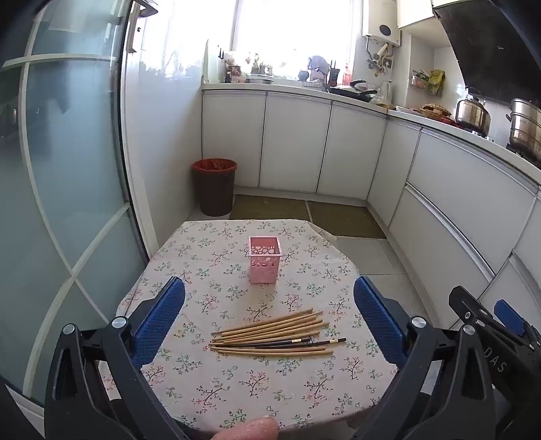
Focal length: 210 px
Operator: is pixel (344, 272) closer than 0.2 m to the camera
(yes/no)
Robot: no
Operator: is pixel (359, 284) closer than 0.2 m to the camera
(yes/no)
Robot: yes
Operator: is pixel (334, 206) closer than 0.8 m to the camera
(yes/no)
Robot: no
